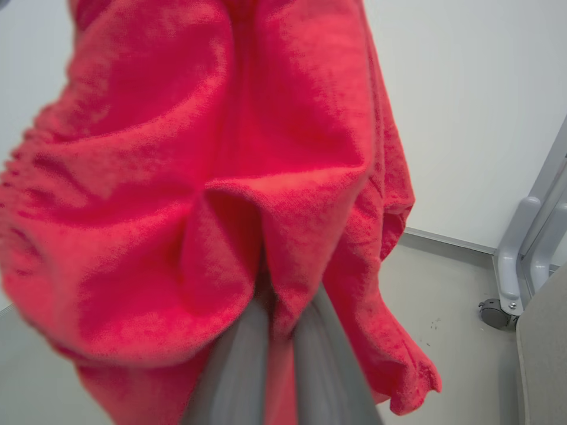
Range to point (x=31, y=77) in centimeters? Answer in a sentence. Measured from the camera, point (x=31, y=77) is 51.0 cm away.
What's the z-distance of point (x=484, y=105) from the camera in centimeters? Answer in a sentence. The range from the camera to point (x=484, y=105) is 61.6 cm.
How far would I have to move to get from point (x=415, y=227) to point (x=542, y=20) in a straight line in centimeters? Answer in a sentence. distance from point (x=415, y=227) to point (x=542, y=20) is roughly 50.0 cm
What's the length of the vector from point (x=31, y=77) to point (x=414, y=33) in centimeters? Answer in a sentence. The distance separating point (x=31, y=77) and point (x=414, y=33) is roughly 76.9 cm.
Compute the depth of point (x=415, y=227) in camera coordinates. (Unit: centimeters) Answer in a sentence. Point (x=415, y=227) sits 81.0 cm from the camera.
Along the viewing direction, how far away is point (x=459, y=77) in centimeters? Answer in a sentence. Point (x=459, y=77) appears at a camera distance of 61.2 cm.
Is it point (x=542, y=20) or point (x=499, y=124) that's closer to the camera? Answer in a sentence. Between point (x=542, y=20) and point (x=499, y=124), the one more in the foreground is point (x=542, y=20).
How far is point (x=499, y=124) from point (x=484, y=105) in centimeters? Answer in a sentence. From point (x=499, y=124) to point (x=484, y=105) it is 5.3 cm.
